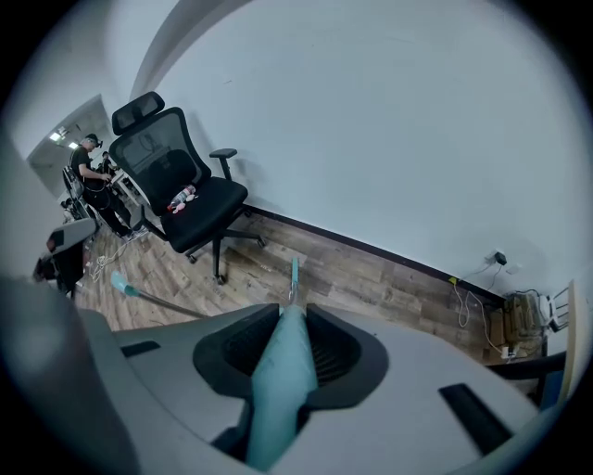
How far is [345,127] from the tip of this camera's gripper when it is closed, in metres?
0.60

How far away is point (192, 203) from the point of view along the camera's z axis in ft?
2.44

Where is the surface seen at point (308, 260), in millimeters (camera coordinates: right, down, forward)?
(80, 172, 918)

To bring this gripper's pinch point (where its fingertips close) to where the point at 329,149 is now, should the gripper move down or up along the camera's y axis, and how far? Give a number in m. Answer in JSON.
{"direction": "up", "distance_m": 0.419}

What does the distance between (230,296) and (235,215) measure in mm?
653

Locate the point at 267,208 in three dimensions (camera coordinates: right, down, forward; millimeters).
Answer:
(-237, -215, 1121)

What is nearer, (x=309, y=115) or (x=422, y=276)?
(x=309, y=115)

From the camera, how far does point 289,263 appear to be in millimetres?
918

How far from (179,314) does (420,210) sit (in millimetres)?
1573

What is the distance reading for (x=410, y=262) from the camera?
74.2 centimetres

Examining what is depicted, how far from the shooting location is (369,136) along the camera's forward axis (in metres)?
0.42

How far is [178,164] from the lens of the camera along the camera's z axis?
70.4 centimetres

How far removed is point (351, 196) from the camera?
659 millimetres

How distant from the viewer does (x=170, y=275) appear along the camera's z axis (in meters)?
0.95

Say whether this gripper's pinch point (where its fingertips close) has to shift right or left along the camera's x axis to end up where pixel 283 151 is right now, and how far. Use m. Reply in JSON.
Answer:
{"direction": "left", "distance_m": 0.055}

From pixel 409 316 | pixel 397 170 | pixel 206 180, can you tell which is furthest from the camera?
pixel 206 180

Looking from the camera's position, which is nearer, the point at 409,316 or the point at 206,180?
the point at 409,316

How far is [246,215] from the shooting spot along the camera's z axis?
125.9 cm

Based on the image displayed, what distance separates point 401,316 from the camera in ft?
2.02

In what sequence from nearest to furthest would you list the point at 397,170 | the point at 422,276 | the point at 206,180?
1. the point at 397,170
2. the point at 422,276
3. the point at 206,180

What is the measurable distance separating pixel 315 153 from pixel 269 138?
0.26 m

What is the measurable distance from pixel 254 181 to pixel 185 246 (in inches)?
24.56

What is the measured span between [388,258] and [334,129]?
2.686 feet

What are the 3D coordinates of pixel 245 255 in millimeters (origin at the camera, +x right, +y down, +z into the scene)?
(-379, 157, 995)

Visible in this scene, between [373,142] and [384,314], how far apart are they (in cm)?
85.3

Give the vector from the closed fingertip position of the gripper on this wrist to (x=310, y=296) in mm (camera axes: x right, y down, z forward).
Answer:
(93, 309, 666)

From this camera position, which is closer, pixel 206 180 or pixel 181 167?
pixel 181 167
